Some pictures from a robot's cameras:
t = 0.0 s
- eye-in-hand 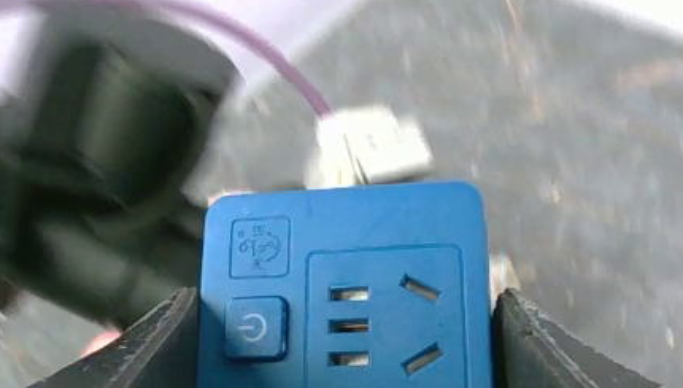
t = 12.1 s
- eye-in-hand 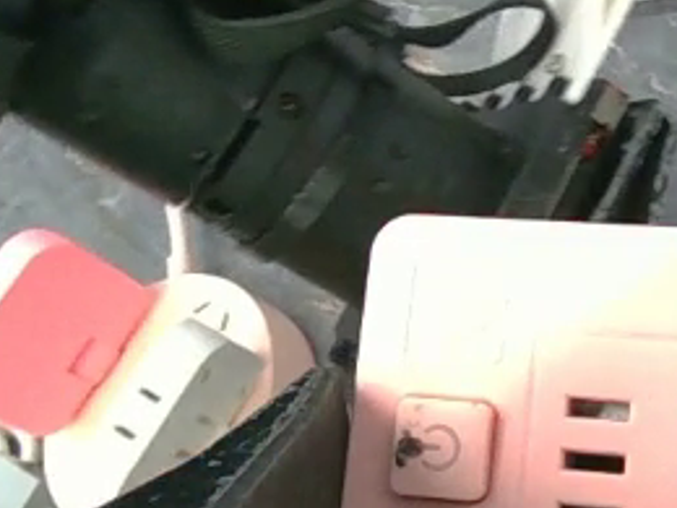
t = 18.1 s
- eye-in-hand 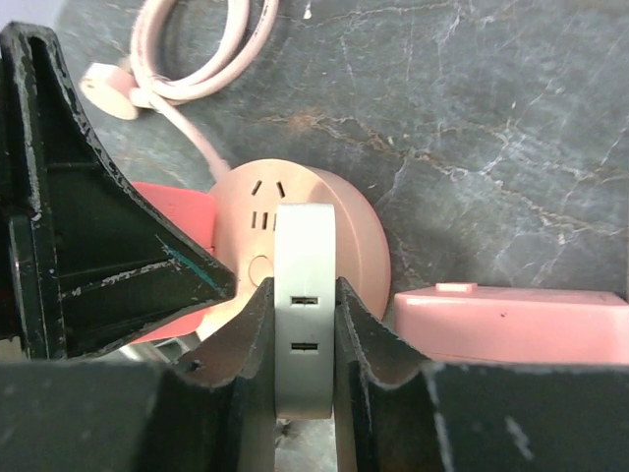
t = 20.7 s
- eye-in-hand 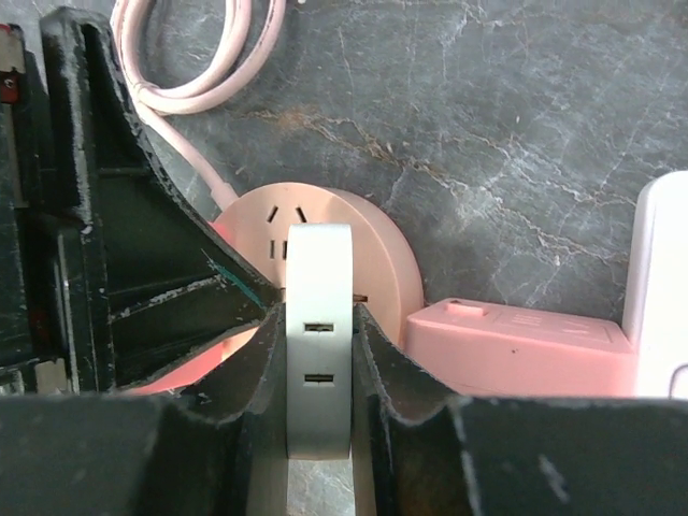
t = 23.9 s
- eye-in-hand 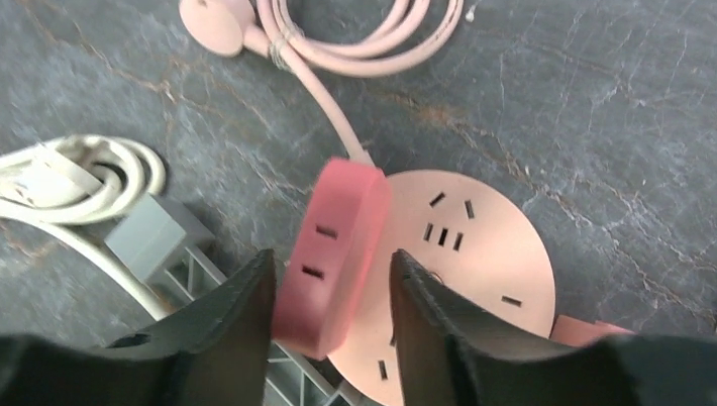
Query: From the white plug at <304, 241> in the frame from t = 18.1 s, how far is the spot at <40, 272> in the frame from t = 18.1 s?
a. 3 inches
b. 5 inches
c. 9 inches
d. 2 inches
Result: a
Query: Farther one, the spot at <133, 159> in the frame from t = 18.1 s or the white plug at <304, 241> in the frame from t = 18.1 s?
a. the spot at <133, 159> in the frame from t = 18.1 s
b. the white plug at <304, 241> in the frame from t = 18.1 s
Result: a
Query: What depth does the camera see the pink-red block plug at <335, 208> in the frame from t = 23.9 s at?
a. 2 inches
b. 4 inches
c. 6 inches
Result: c
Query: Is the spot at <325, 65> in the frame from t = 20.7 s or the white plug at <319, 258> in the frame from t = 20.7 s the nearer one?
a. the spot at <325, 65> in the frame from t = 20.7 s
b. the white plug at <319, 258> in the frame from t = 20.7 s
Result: b
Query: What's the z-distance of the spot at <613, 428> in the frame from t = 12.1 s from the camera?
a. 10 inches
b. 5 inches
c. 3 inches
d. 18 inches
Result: b
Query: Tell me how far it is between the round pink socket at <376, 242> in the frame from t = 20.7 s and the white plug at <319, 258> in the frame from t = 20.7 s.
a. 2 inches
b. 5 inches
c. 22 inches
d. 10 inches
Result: a
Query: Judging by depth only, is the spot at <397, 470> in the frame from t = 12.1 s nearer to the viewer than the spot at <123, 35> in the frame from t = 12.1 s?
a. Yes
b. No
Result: a
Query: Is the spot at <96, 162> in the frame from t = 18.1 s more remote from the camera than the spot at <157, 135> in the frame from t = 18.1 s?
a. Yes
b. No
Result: b
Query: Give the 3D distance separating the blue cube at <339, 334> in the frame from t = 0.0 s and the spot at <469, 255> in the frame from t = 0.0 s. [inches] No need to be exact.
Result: 1 inch.
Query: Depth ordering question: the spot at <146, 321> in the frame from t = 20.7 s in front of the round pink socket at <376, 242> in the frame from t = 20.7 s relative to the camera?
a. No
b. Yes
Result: b
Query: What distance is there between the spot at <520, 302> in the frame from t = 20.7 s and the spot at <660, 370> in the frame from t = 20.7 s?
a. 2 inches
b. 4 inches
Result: a
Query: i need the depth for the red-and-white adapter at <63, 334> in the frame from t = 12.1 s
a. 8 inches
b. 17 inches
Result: b
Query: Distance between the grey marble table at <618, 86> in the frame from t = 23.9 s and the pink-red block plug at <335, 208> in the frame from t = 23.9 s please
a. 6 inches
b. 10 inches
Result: a
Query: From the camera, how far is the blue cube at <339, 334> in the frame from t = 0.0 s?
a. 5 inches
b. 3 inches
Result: a
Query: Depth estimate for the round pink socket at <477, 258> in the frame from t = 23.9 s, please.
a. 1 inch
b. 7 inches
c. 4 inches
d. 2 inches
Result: b
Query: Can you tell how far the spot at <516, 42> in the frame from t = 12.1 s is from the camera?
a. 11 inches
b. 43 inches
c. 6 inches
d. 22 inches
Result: a
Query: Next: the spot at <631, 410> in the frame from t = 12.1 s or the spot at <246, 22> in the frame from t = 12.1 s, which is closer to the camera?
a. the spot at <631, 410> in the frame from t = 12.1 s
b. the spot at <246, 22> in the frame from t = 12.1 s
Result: a
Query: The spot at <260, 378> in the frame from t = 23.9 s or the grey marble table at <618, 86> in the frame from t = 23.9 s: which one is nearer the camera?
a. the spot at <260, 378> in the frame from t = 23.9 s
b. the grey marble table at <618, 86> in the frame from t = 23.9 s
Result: a
